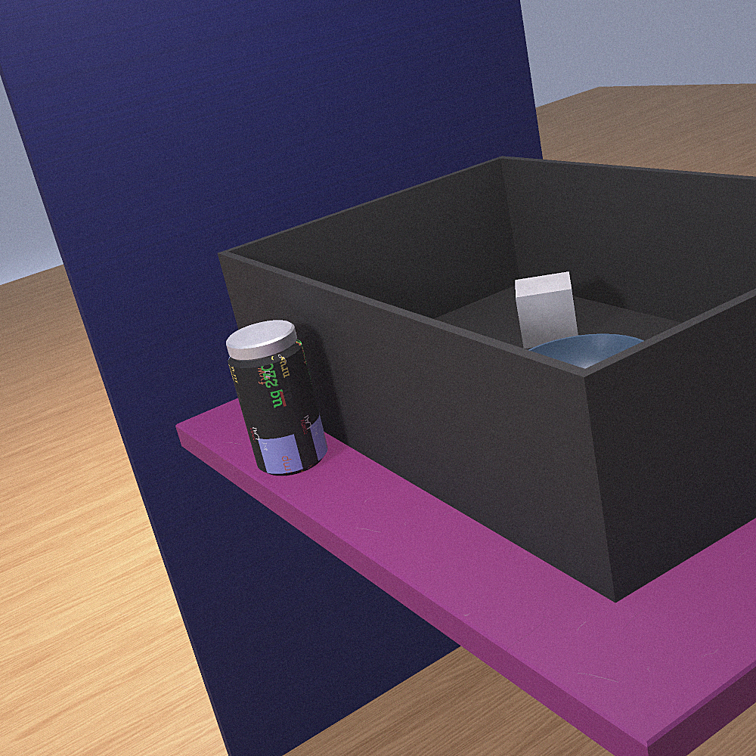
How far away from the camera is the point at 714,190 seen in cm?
100.7

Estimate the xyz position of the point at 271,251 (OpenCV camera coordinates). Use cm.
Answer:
(-12.0, -14.3, 115.4)

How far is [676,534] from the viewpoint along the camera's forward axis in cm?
71.3

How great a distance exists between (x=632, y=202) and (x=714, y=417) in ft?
1.520

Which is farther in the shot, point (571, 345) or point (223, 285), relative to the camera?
point (223, 285)

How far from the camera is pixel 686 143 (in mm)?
4846

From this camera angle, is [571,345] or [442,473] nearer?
[442,473]

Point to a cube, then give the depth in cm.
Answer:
(545, 308), 111.7 cm

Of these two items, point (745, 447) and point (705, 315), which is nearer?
point (705, 315)

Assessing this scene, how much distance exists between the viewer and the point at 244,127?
4.389ft

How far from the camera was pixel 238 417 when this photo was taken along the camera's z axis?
1132 millimetres

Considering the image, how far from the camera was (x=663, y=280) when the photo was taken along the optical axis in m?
1.114

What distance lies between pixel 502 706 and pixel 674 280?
2.643 ft

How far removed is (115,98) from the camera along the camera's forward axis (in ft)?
4.068

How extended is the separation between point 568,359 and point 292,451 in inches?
11.63

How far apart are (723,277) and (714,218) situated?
61mm

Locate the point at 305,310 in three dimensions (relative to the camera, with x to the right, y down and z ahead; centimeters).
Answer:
(-6.9, -6.4, 97.5)

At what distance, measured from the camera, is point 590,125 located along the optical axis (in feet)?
18.807
